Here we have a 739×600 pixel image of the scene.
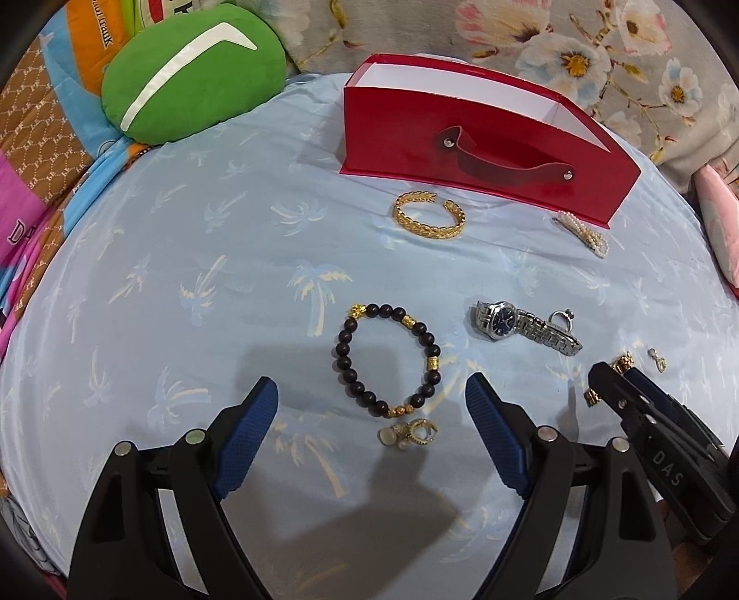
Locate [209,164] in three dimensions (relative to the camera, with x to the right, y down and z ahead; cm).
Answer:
(-19.8, -16.8, 28.3)

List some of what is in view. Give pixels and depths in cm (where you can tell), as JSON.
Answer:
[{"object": "silver watch", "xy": [523, 326], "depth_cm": 16.8}, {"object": "black bead bracelet", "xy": [387, 363]}, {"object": "pale blue palm-print sheet", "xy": [161, 286], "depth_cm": 18.2}, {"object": "red box", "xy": [485, 147], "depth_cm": 21.6}, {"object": "gold cuff", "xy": [427, 214], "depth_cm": 22.9}]

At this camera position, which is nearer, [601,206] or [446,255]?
[446,255]

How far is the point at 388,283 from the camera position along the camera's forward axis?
7.41 inches

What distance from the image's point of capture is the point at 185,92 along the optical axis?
293 millimetres

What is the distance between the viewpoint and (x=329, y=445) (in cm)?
13.2

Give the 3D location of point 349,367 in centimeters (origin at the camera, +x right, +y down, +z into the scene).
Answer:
(-1.1, 3.7, 15.4)

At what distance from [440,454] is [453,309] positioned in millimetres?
91

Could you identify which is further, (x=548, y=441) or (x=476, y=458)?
(x=476, y=458)

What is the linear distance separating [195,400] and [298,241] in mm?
135

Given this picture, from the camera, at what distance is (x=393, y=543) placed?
0.335 feet

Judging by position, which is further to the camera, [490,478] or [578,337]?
[578,337]

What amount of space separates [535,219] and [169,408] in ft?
1.111

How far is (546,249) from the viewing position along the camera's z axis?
215 millimetres

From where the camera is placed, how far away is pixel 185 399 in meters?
0.138

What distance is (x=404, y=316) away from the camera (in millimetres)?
170

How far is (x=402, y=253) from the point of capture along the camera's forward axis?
203mm

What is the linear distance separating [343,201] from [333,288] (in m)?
0.091
